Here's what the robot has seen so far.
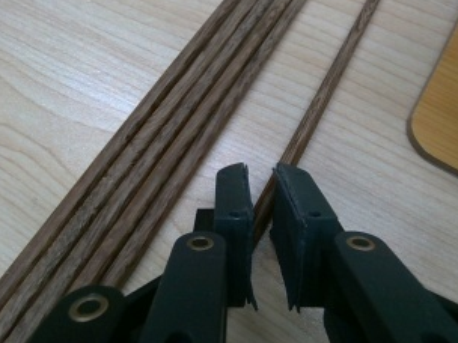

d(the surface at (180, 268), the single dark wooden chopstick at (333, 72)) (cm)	10.2
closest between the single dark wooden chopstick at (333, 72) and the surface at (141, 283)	surface at (141, 283)
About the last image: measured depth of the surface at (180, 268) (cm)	6.2
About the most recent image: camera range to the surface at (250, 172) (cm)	11.8
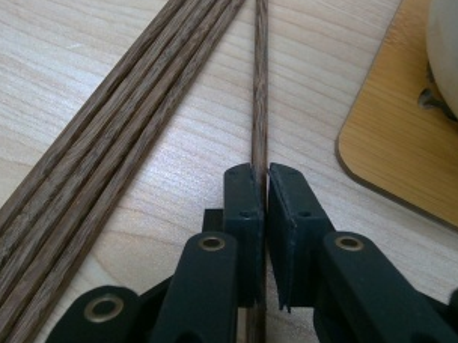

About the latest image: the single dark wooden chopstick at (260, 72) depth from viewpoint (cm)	13.1
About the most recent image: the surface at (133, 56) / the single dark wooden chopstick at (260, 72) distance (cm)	5.1
